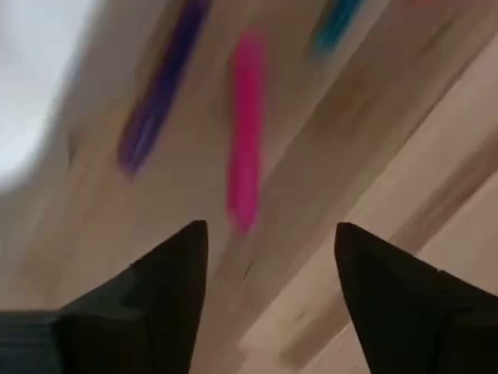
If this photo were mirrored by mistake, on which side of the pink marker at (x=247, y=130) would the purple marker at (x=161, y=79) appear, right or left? right
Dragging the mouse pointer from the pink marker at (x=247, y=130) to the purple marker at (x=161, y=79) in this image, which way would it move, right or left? left
